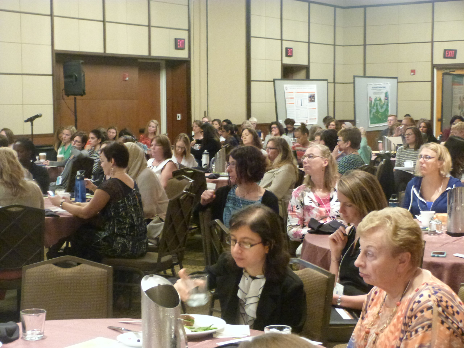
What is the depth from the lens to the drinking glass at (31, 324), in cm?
342.1
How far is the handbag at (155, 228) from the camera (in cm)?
764.2
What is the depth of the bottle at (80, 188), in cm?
797.6
